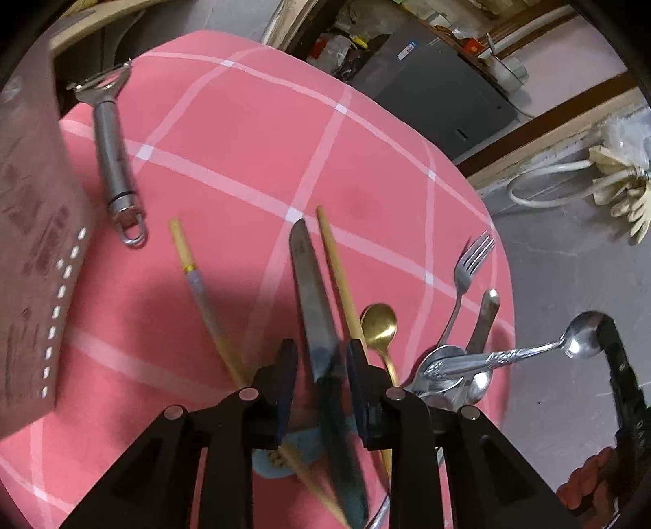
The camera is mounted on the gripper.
Compared with the pink checked tablecloth at (244, 134), is the fork at (468, 273) farther from the camera? Write 1 for yes and 0 for no. Answer: 1
Tell me the distance from the viewpoint to the ornate steel spoon at (525, 352). Use mm. Number only. Answer: 131
I'd like the distance from the camera to the gold spoon at (379, 322). Use mm. Number only. Answer: 140
Which is the more distant of the point at (214, 290) and the point at (290, 230)? Answer: point at (290, 230)
How far away from the viewer does the table knife at (311, 301) sit, in mm? Number only. Answer: 124
How much distance separates the camera from the point at (221, 443), in mm? Number only. Answer: 54
The point at (379, 252): less than 330 mm from camera? Write 1 for yes and 0 for no. Answer: 1
